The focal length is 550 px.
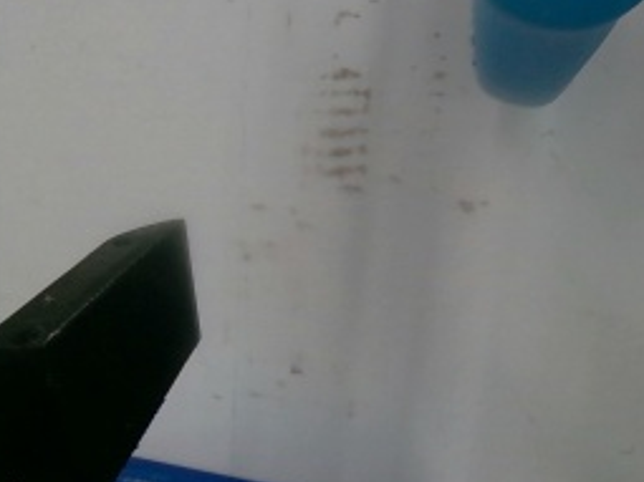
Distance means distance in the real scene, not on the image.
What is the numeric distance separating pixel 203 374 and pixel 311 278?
3.84 inches

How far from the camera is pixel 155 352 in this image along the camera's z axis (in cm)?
9.1

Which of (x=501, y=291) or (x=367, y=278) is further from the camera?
(x=367, y=278)

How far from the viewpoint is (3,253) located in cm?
39.7

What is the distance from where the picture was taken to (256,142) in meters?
0.336

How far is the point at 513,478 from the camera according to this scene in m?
0.311

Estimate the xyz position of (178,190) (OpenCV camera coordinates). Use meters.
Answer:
(-0.089, -0.032, 0.355)

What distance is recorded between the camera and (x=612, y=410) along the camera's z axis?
0.958 ft

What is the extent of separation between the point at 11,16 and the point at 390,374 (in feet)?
1.105

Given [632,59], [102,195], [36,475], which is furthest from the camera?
[102,195]

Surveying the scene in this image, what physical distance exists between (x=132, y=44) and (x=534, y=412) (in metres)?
0.330

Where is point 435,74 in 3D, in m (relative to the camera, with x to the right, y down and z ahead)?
(0.064, -0.094, 0.301)

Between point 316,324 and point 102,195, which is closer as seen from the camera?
point 316,324

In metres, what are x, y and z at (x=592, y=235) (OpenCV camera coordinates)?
(0.148, -0.003, 0.286)

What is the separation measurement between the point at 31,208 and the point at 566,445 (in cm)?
37.1

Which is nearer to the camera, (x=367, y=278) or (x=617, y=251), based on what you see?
(x=617, y=251)

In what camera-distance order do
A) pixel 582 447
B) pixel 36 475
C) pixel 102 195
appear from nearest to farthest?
pixel 36 475 → pixel 582 447 → pixel 102 195

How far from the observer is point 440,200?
0.308 m

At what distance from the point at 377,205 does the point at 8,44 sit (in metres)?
0.269

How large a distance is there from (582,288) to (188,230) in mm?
238

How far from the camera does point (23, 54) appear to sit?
377mm

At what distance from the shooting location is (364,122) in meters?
0.316

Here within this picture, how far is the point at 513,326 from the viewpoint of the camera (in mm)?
303
